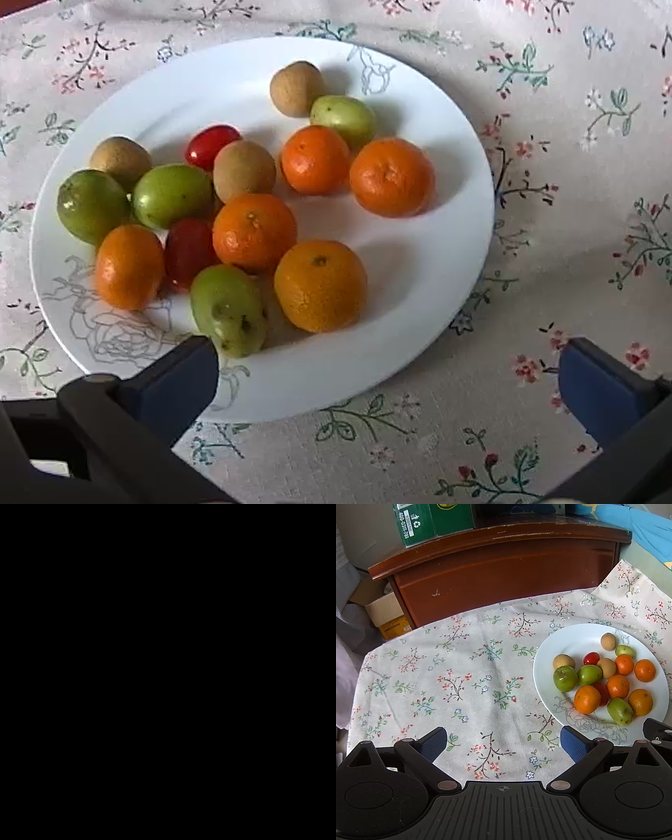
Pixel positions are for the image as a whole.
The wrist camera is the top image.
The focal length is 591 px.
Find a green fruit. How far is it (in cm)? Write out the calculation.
Position in the image: (231, 298)
Edge pixels: (227, 266), (230, 359)
Size in pixels = √((230 − 227)² + (359 − 266)²) = 93 px
Real size ≈ 3.3 cm
Depth = focal length × real size / size in pixels = 591 × 3.3 / 93 = 21.0 cm
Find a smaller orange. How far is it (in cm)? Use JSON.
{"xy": [128, 266], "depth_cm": 20.2}
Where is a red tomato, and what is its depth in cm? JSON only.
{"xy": [191, 251], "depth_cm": 21.9}
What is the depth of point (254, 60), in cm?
30.3
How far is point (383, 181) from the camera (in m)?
0.231
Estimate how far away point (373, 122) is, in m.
0.262
